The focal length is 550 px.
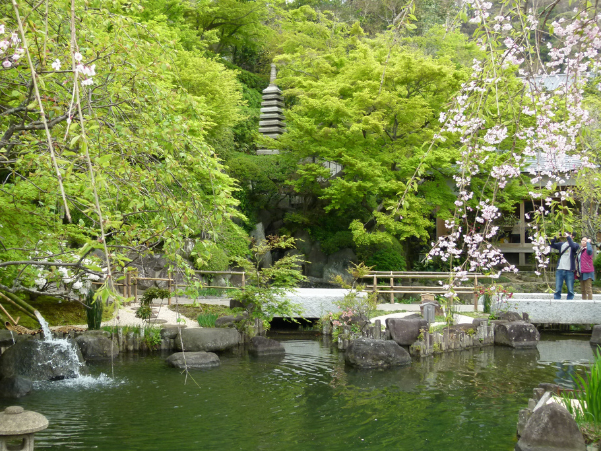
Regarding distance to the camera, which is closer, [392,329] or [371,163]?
[392,329]

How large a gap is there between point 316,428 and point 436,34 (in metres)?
18.4

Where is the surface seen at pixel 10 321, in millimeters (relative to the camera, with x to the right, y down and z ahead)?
(-5078, 1685, 9506)

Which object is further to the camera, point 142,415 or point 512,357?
point 512,357

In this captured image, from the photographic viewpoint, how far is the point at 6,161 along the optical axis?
15.3 feet

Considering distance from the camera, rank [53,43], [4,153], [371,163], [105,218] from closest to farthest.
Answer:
[105,218] → [53,43] → [4,153] → [371,163]

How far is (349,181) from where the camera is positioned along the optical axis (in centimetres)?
1657

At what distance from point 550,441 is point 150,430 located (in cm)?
399

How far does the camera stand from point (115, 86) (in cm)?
431

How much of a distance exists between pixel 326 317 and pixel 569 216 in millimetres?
9136

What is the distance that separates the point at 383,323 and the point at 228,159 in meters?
8.95

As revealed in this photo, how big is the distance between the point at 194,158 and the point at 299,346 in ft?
23.8

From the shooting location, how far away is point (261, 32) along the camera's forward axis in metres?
21.9

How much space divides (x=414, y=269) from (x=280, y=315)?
854cm

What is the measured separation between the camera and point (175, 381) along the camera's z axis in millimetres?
8016

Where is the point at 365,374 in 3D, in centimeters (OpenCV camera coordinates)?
(103, 238, 881)

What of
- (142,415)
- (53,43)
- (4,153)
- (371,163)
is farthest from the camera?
(371,163)

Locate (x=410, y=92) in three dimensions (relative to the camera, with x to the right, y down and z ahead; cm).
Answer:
(327, -394, 1641)

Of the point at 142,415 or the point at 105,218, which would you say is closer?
the point at 105,218

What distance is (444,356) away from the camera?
403 inches

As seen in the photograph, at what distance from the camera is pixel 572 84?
2.95 meters

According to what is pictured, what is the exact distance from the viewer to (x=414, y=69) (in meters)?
15.3

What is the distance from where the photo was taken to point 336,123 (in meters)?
16.6
